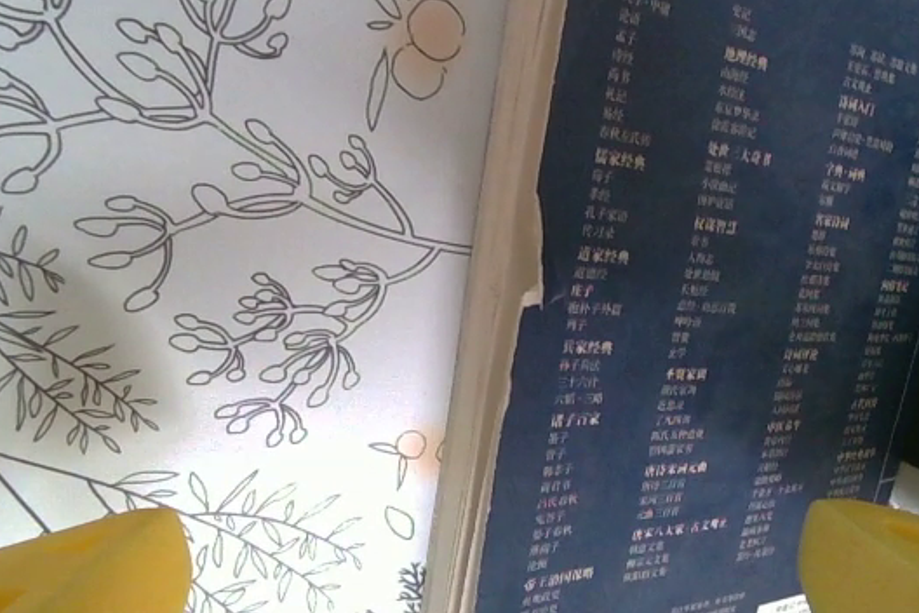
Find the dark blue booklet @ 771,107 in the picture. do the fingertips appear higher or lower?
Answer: Lower
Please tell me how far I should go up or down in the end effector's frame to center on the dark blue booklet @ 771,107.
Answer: Up: 46mm
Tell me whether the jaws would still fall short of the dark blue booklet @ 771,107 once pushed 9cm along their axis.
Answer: No
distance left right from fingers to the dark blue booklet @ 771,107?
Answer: Right: 55mm
